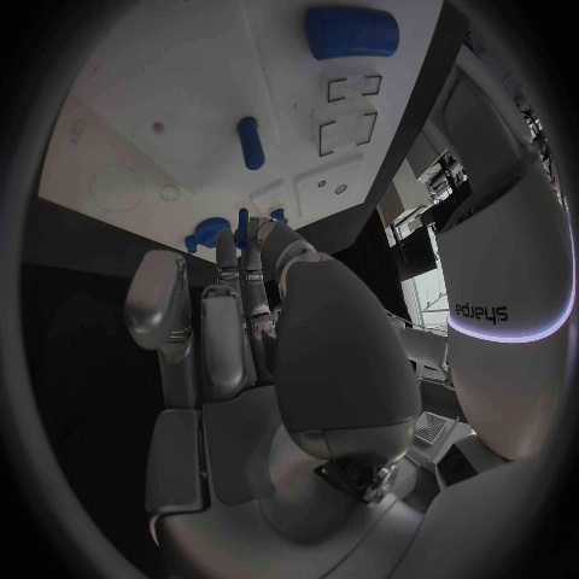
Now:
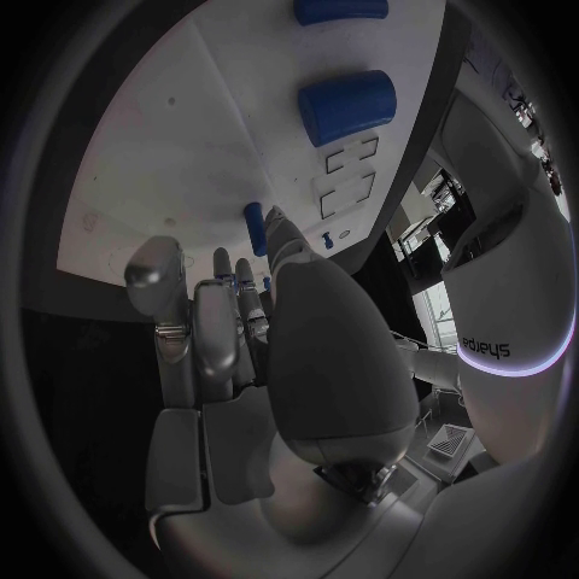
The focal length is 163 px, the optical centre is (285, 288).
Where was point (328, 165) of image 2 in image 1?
[330, 92]
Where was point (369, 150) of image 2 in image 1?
[372, 88]
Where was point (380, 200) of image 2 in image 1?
[379, 158]
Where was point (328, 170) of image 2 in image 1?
[330, 98]
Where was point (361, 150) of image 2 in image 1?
[363, 85]
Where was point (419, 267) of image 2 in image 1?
[409, 254]
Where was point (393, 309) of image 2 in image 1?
[382, 291]
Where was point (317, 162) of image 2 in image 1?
[319, 91]
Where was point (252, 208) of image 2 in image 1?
[248, 123]
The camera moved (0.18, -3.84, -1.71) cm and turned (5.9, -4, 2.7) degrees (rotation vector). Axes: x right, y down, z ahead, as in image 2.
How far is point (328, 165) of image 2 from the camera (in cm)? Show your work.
Match in image 1: (330, 92)
Lens distortion: too large to triangulate
Depth ≈ 12.5 cm
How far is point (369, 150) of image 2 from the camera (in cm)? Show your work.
Match in image 1: (372, 88)
Lens distortion: too large to triangulate
Depth ≈ 12.0 cm
